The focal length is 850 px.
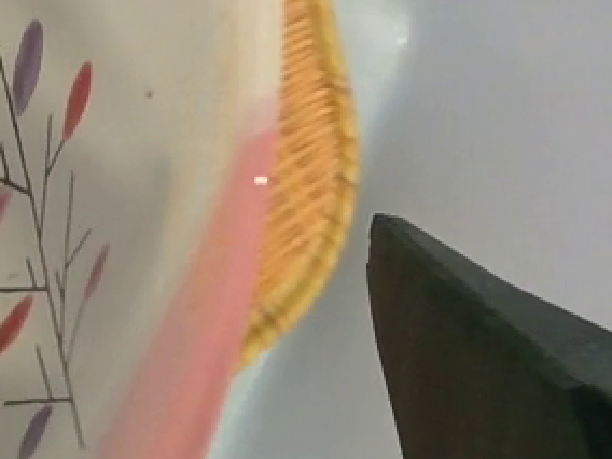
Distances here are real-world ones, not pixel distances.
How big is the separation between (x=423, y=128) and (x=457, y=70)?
0.027 metres

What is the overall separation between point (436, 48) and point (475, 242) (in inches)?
3.30

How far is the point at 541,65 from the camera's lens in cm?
32.8

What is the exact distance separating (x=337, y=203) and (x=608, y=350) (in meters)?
0.215

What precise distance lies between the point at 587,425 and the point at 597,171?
0.244 meters

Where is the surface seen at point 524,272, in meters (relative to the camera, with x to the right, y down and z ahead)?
(0.074, 0.014, 0.308)

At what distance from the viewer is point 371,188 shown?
1.138 feet

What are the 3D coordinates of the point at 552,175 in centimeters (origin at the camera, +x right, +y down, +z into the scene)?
(8.6, -2.0, 31.4)

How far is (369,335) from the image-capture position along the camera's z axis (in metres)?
0.329

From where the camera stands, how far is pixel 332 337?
13.22 inches

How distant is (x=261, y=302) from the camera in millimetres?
291

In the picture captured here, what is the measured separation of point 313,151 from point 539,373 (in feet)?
0.704

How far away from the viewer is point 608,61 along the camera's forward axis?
313 millimetres

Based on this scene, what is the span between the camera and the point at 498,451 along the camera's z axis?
3.82 inches

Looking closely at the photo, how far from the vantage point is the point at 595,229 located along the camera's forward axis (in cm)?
30.1

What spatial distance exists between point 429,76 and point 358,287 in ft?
0.301

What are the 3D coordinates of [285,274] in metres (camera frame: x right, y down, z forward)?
(-0.008, 0.015, 0.297)

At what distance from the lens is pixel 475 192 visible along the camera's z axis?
32.7 cm
